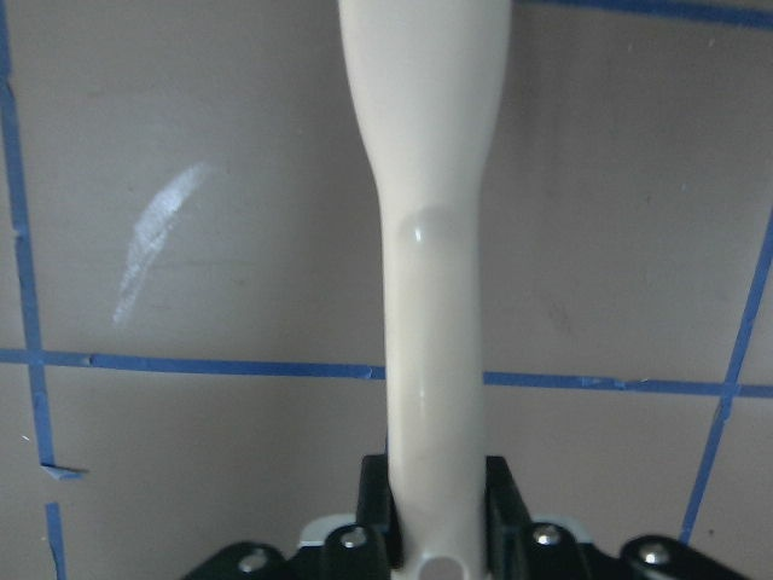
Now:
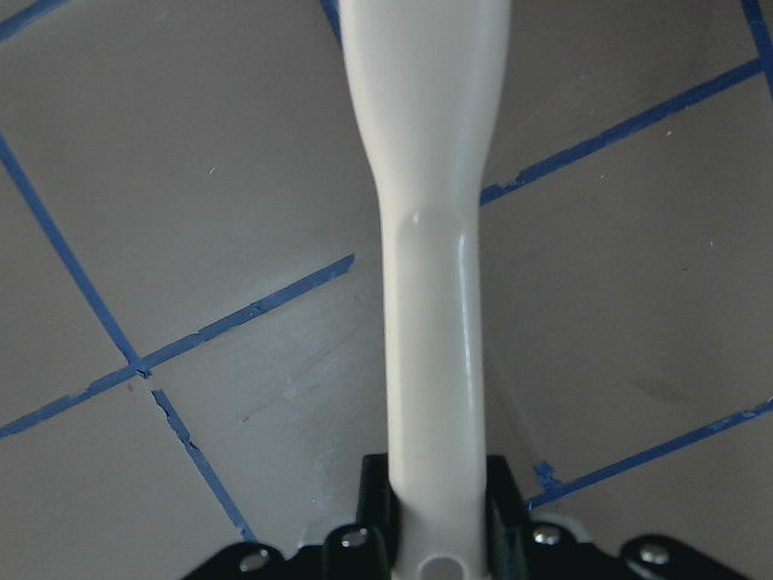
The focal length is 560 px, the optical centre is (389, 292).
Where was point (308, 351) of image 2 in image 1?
hidden
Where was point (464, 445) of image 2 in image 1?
moved
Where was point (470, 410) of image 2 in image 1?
moved
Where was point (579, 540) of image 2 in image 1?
on the gripper
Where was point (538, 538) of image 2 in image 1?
on the gripper
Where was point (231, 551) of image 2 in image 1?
on the gripper
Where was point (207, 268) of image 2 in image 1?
hidden
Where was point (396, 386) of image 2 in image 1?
moved
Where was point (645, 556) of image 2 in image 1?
on the gripper
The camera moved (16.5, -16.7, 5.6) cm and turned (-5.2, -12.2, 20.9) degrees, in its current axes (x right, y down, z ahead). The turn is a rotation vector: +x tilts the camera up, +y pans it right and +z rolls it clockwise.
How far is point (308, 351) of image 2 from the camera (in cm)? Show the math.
Match in image 1: hidden, so can't triangulate
Depth ≈ 41.4 cm
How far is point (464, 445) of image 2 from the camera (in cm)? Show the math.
Match in image 1: it moved, so can't triangulate
Depth ≈ 12.7 cm
